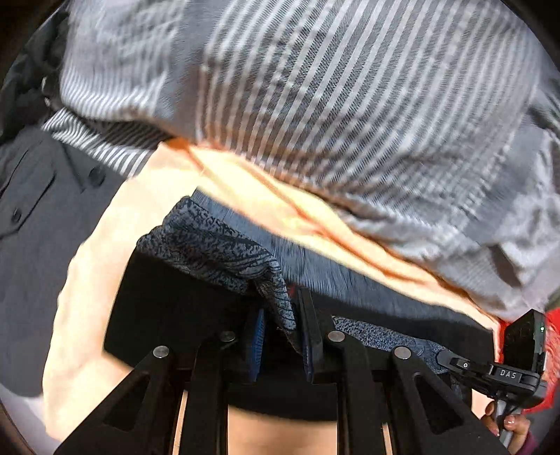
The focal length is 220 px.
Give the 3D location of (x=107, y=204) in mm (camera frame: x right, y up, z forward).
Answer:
(-184, 38, 171)

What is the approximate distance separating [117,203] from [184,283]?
11.6 cm

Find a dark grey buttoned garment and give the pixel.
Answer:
(42, 217)

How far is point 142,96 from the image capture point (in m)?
0.151

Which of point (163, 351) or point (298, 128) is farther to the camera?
point (298, 128)

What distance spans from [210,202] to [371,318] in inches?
8.72

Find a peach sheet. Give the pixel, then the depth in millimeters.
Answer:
(105,252), 153 millimeters

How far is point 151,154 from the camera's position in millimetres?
204

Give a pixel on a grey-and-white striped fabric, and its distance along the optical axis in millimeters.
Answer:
[332, 105], 163 millimeters

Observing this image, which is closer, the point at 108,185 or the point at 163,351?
the point at 163,351

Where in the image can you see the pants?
(217,252)

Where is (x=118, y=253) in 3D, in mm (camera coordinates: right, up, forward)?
(-152, -12, 159)

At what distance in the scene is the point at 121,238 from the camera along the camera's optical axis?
0.165m

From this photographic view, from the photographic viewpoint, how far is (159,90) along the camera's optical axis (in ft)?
0.497

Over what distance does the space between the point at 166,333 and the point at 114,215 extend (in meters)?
0.125

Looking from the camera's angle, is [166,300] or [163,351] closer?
[163,351]

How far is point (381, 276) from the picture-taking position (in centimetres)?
26.5

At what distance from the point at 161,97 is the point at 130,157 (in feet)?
0.276

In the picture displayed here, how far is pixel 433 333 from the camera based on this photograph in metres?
0.248

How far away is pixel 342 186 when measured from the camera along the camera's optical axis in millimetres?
232

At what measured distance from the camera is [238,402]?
15.2 centimetres
